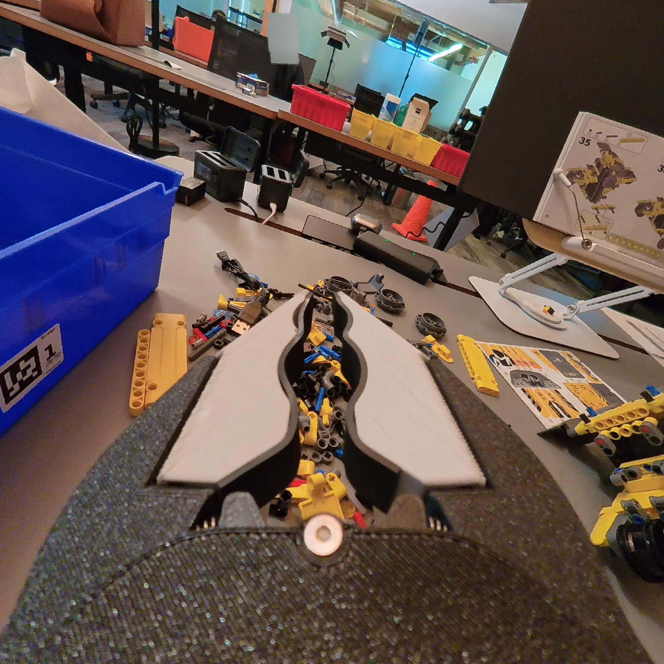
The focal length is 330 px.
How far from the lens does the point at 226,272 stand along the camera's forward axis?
348mm

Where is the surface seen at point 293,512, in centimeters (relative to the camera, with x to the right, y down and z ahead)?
(-2.2, 9.9, 17.9)

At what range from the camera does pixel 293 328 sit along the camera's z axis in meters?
0.108

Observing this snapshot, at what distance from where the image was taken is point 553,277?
3822 millimetres

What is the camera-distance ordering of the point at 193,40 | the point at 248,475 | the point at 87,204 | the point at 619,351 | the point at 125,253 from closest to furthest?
the point at 248,475 < the point at 125,253 < the point at 87,204 < the point at 619,351 < the point at 193,40

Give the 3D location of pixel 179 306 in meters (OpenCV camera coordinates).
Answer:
(-0.134, -0.023, 0.282)

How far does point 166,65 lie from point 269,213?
5.091 feet

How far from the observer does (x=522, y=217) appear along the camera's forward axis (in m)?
0.399

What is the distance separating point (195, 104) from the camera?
1467 millimetres

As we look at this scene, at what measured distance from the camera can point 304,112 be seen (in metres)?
1.487

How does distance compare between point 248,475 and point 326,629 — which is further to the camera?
point 248,475

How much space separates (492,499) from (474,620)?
2.2cm

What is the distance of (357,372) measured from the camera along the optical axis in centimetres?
10.1

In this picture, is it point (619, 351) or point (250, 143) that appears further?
point (619, 351)

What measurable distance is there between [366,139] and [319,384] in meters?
1.635

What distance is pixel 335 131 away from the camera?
1468 mm

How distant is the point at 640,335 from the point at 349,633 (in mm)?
878
